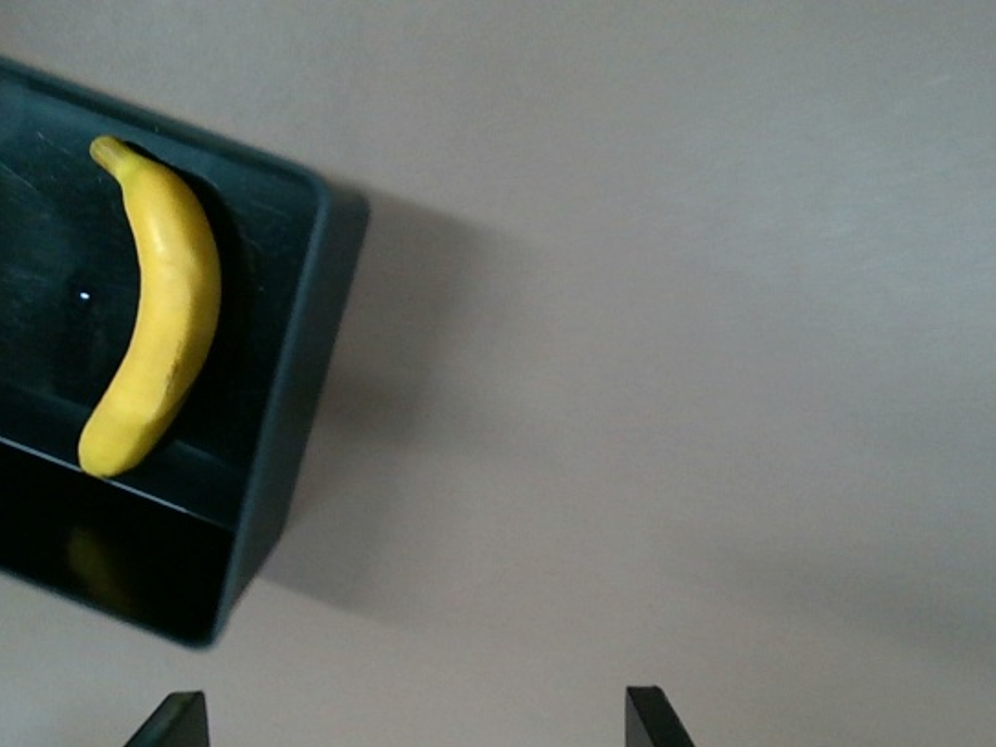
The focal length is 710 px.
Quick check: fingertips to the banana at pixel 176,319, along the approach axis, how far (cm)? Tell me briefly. Estimated 21.9cm.
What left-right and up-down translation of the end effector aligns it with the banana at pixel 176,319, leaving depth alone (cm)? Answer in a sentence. Translate 13.7cm left and 9.9cm up.
